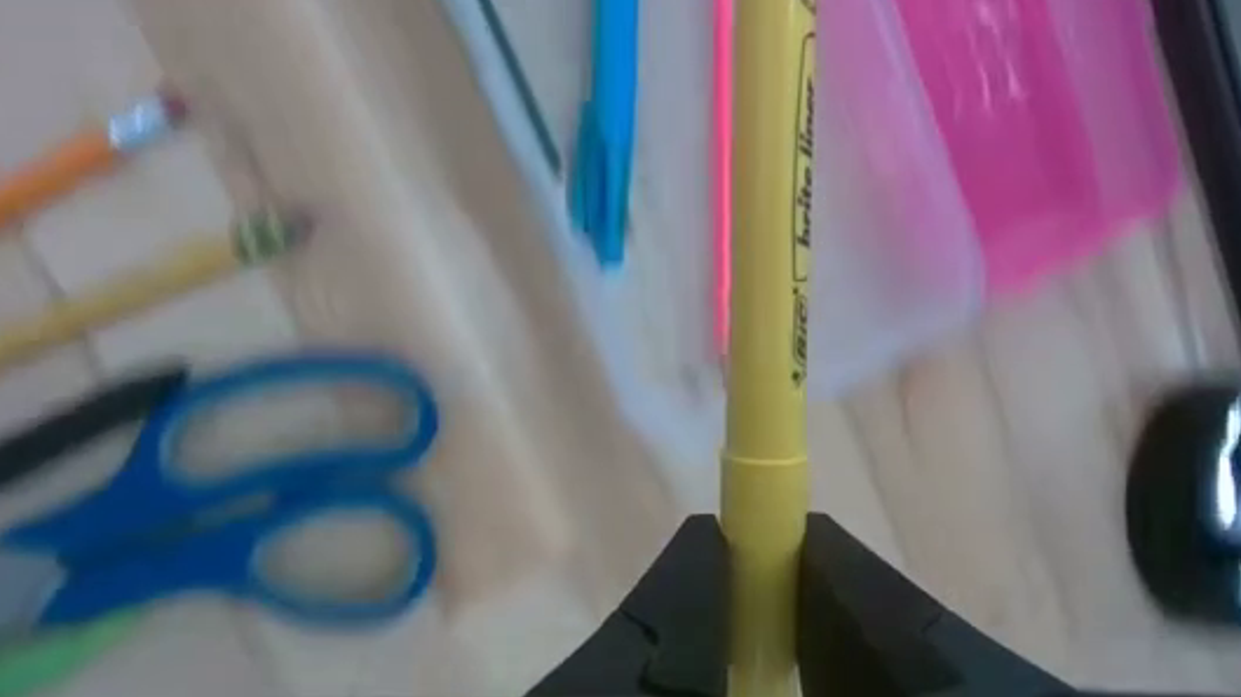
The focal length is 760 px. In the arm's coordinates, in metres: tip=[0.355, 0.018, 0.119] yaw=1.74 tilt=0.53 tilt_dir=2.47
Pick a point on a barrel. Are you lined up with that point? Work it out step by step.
Barrel: at (763, 496)
Spot straight below the gripper: (533, 471)
Error right in the image ≈ -0.008 m, ignoring height (the point only appears right of the landing spot because of the viewpoint)
Error up in the image ≈ 0.009 m, ignoring height (the point only appears below the landing spot because of the viewpoint)
Image right, in the arm's axes = (cos(yaw), sin(yaw)) = (cos(1.74), sin(1.74)) = (-0.168, 0.986)
Image up, in the arm's axes = (-sin(yaw), cos(yaw)) = (-0.986, -0.168)
Move = error right × image right + error up × image up = -0.008 × (-0.168, 0.986) + 0.009 × (-0.986, -0.168) = (-0.008, -0.009) m
New position = tip + move = (0.355, 0.018) + (-0.008, -0.009) = (0.347, 0.009) m
Length of the move = √((-0.008)² + (-0.009)²) = 0.012 m
Lined up (within 0.02 m)? 0.012 < 0.02, so yes
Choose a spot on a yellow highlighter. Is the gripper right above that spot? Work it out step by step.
Yellow highlighter: at (763, 268)
Spot straight below the gripper: (533, 471)
Error right in the image ≈ -0.009 m, ignoring height (the point only appears right of the landing spot because of the viewpoint)
Error up in the image ≈ 0.036 m
Image right, in the arm's axes = (cos(yaw), sin(yaw)) = (cos(1.74), sin(1.74)) = (-0.168, 0.986)
Image up, in the arm's axes = (-sin(yaw), cos(yaw)) = (-0.986, -0.168)
Move = error right × image right + error up × image up = -0.009 × (-0.168, 0.986) + 0.036 × (-0.986, -0.168) = (-0.034, -0.015) m
New position = tip + move = (0.355, 0.018) + (-0.034, -0.015) = (0.321, 0.003) m
Length of the move = √((-0.034)² + (-0.015)²) = 0.037 m
Lined up (within 0.02 m)? 0.037 ≥ 0.02, so no
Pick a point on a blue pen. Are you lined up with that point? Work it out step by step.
Blue pen: at (606, 130)
Spot straight below the gripper: (533, 471)
Error right in the image ≈ 0.018 m
Error up in the image ≈ 0.102 m
Image right, in the arm's axes = (cos(yaw), sin(yaw)) = (cos(1.74), sin(1.74)) = (-0.168, 0.986)
Image up, in the arm's axes = (-sin(yaw), cos(yaw)) = (-0.986, -0.168)
Move = error right × image right + error up × image up = 0.018 × (-0.168, 0.986) + 0.102 × (-0.986, -0.168) = (-0.104, 0.001) m
New position = tip + move = (0.355, 0.018) + (-0.104, 0.001) = (0.251, 0.019) m
Length of the move = √((-0.104)² + 0.001²) = 0.104 m
Lined up (within 0.02 m)? 0.104 ≥ 0.02, so no
